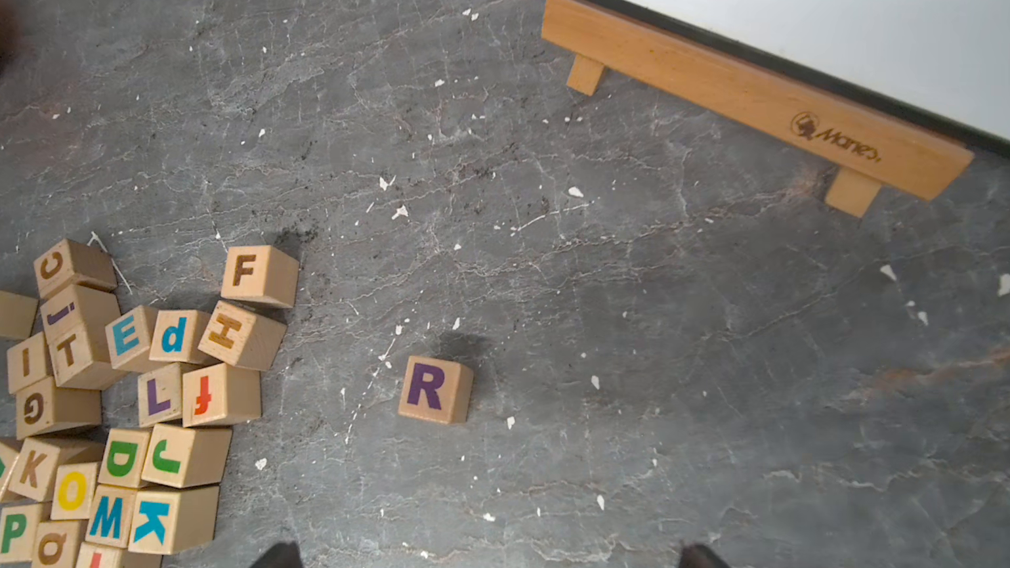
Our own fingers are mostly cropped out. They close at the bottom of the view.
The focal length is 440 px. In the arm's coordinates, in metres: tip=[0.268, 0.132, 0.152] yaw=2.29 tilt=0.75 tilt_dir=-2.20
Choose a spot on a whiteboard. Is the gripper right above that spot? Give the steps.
Whiteboard: pixel (984, 20)
Spot straight below the gripper: (556, 491)
Offset right in the image ≈ 0.160 m
Offset up in the image ≈ 0.157 m
Image right, in the arm's axes = (cos(yaw), sin(yaw)) = (cos(2.29), sin(2.29)) = (-0.659, 0.752)
Image up, in the arm's axes = (-sin(yaw), cos(yaw)) = (-0.752, -0.659)
Move = offset right * image right + offset up * image up = 0.160 * (-0.659, 0.752) + 0.157 * (-0.752, -0.659) = (-0.224, 0.017) m
Goal = tip + move = (0.268, 0.132) + (-0.224, 0.017) = (0.044, 0.149) m
Length of the move = sqrt((-0.224)^2 + 0.017^2) = 0.225 m
Lined up (within 0.02 m)? 0.225 >= 0.02, so no
